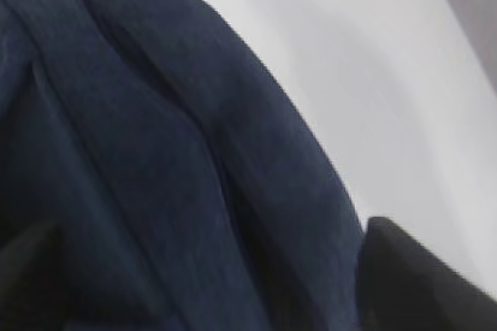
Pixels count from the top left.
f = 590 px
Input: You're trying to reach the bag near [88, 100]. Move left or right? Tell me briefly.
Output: The bag near [88, 100]? left.
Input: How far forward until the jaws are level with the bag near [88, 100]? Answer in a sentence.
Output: The bag near [88, 100] is 72 millimeters ahead.
